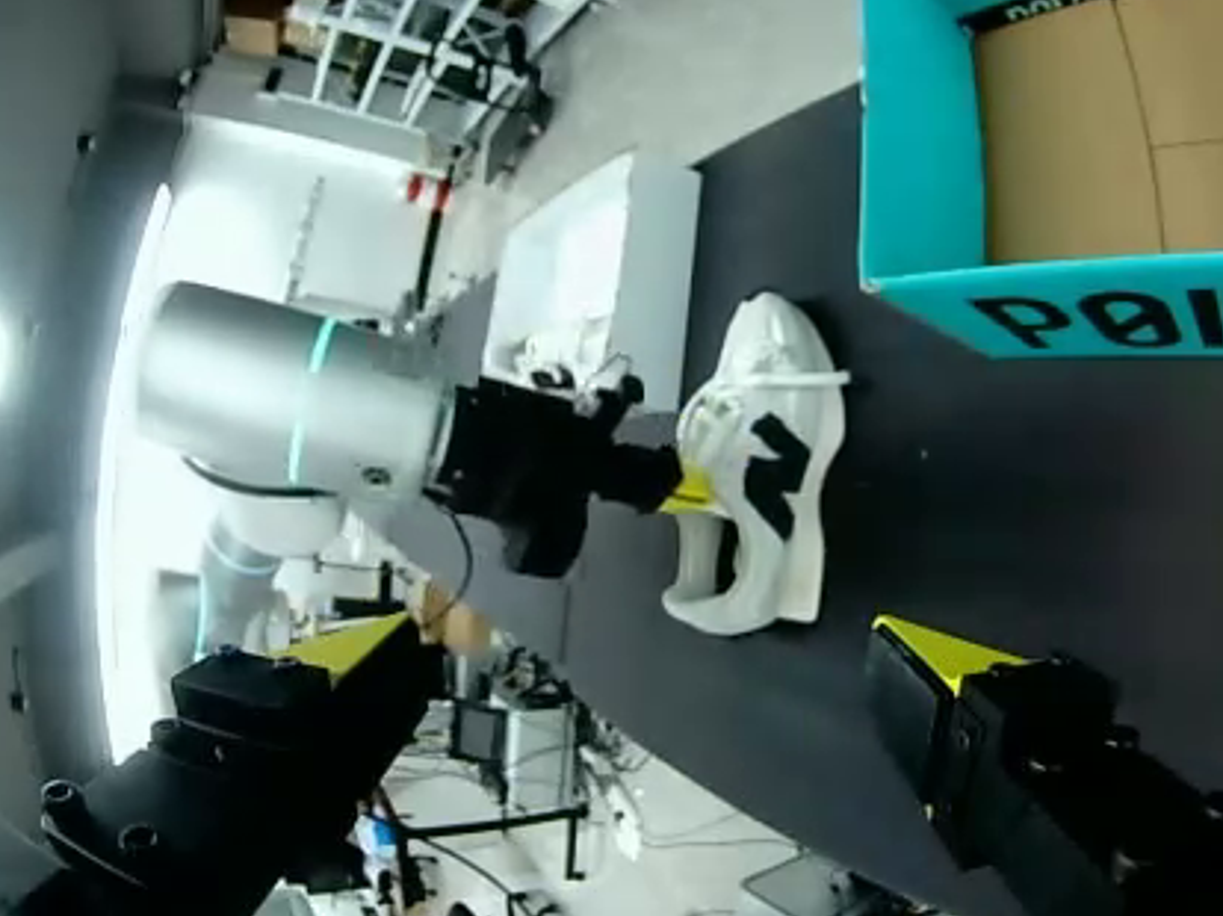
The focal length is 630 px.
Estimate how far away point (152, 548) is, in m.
3.529
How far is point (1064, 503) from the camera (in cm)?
33.4
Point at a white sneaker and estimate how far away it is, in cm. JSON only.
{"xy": [766, 426], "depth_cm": 48.2}
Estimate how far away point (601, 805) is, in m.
1.951
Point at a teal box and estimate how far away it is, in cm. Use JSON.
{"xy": [1008, 314], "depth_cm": 29.4}
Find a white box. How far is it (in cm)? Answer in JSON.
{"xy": [595, 270], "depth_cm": 89.2}
